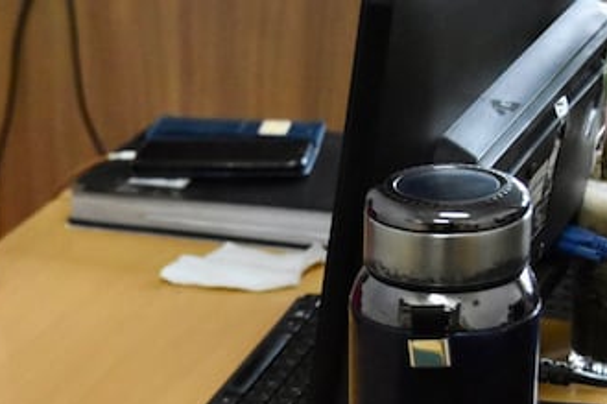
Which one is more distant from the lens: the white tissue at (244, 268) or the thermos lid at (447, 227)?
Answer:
the white tissue
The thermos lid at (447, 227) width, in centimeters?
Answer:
6.9 cm
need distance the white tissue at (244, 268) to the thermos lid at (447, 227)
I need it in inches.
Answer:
26.5 in
